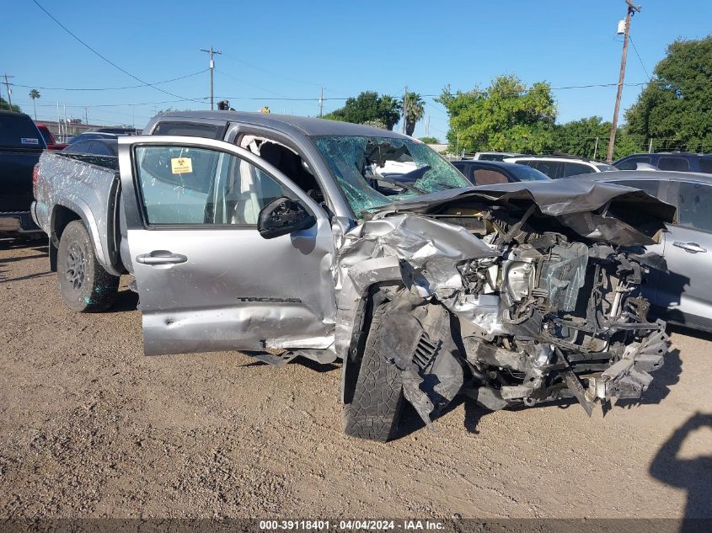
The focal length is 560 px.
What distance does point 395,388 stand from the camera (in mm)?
3332

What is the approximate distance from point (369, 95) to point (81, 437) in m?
70.0

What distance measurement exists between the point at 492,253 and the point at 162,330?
2365 mm

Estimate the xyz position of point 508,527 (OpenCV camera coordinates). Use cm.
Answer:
(79, 134, 289)

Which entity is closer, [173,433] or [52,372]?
[173,433]

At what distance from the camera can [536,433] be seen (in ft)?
12.7

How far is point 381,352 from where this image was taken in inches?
130

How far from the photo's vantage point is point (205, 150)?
4160 mm

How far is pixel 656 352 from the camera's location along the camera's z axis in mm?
3666

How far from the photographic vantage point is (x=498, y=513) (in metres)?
3.01

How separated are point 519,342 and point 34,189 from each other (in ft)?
19.2

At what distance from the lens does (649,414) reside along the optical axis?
4.22 meters

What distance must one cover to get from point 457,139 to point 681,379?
39.6 m

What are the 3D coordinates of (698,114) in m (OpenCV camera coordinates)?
(24.57, -10.87, 40.25)

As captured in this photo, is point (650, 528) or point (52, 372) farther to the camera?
point (52, 372)

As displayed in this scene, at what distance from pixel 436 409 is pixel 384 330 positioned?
56 cm

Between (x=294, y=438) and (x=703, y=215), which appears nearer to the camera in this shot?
(x=294, y=438)

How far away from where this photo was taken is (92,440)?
3.50 metres

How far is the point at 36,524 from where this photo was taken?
2732mm

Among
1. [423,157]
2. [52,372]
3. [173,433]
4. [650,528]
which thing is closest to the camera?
[650,528]

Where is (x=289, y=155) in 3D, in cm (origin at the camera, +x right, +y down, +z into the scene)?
(-59, -99, 500)

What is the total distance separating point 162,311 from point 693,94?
4729 centimetres

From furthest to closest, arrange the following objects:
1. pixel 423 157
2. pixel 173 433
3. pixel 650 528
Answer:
1. pixel 423 157
2. pixel 173 433
3. pixel 650 528
